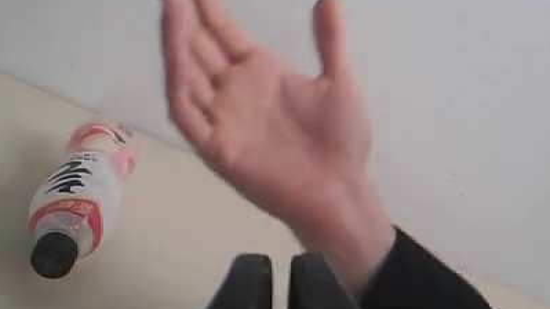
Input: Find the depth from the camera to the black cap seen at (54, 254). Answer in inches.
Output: 19.1 in.
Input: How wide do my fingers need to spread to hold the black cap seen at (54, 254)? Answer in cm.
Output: 3.0 cm.
